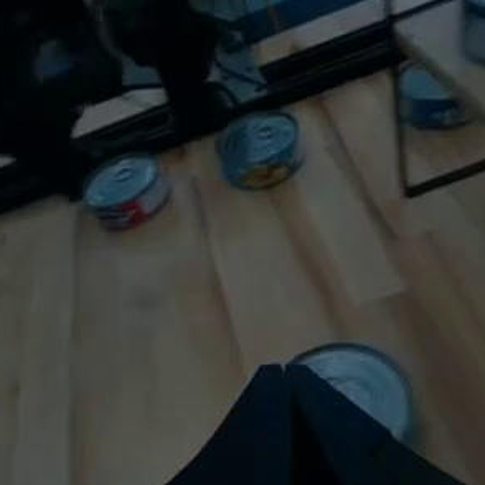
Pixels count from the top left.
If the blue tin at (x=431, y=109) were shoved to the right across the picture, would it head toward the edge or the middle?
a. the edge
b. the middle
a
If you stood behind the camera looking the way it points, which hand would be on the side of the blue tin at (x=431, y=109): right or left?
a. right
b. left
a
